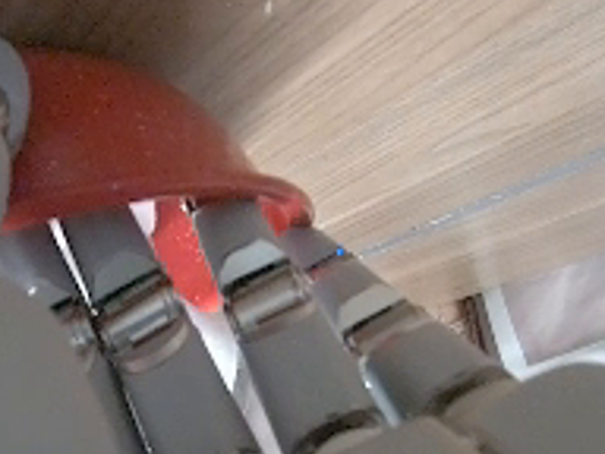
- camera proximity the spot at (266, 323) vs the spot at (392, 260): The spot at (266, 323)
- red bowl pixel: (102, 133)
